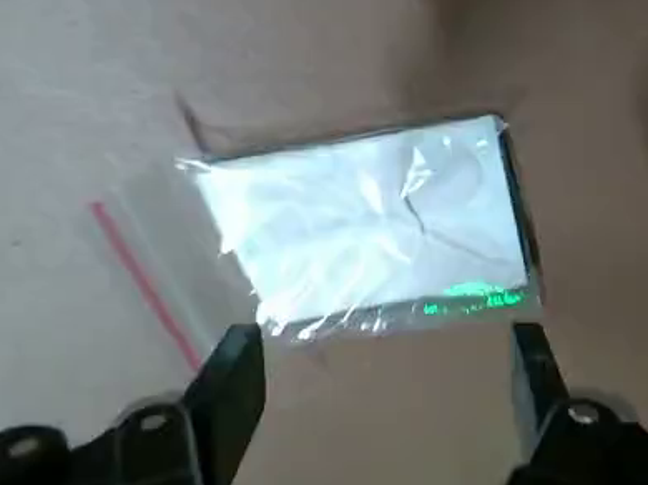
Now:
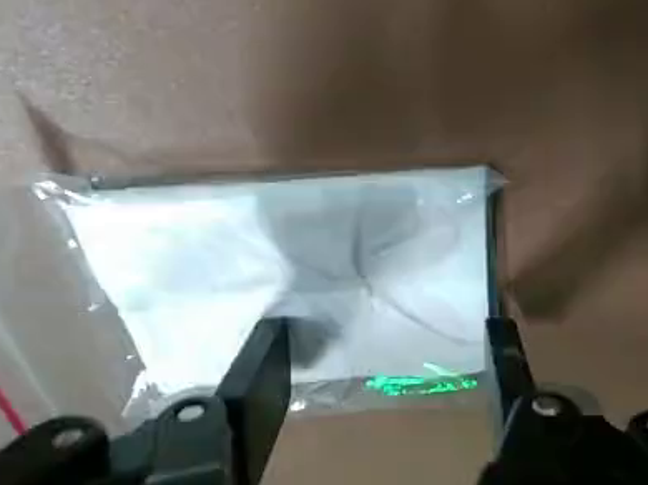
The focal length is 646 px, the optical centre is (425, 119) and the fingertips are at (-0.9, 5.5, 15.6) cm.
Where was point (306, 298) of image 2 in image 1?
[373, 235]
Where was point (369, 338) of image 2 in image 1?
[425, 266]
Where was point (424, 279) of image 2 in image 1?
[463, 212]
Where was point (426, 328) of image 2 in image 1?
[469, 253]
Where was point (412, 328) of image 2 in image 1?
[458, 255]
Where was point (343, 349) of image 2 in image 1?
[405, 276]
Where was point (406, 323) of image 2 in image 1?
[452, 252]
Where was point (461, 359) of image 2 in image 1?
[502, 277]
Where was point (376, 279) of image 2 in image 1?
[425, 216]
